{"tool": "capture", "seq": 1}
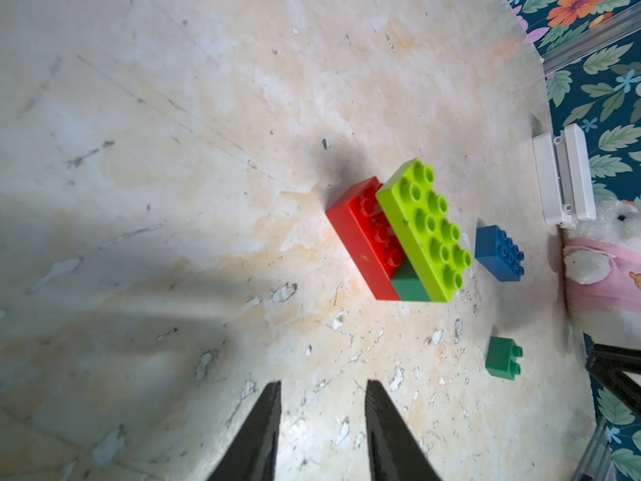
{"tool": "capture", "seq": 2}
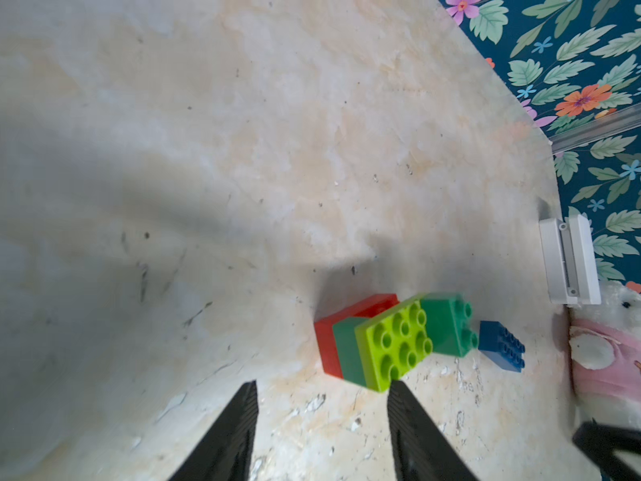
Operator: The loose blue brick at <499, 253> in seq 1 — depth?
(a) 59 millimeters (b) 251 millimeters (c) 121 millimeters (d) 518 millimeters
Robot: (b) 251 millimeters
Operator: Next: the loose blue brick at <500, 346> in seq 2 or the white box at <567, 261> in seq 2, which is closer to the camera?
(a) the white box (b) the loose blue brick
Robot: (b) the loose blue brick
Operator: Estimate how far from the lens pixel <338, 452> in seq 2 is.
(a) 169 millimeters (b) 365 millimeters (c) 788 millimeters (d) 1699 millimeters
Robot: (a) 169 millimeters
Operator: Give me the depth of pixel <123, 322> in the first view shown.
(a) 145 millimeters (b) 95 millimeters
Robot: (b) 95 millimeters
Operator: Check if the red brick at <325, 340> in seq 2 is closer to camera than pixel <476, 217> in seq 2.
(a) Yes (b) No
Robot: (a) Yes
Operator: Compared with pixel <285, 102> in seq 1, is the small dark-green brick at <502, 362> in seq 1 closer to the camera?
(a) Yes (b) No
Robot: (b) No
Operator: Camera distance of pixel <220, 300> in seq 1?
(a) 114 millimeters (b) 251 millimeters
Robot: (a) 114 millimeters
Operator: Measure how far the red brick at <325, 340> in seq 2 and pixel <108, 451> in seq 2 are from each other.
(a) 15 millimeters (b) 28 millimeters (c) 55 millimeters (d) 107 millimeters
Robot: (d) 107 millimeters
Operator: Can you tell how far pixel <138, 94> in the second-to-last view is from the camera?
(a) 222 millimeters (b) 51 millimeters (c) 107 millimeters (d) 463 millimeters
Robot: (c) 107 millimeters
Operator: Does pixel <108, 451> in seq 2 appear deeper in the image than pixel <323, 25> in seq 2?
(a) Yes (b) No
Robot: (b) No
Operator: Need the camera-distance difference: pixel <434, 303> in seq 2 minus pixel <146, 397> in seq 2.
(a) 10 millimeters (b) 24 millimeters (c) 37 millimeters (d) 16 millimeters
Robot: (c) 37 millimeters
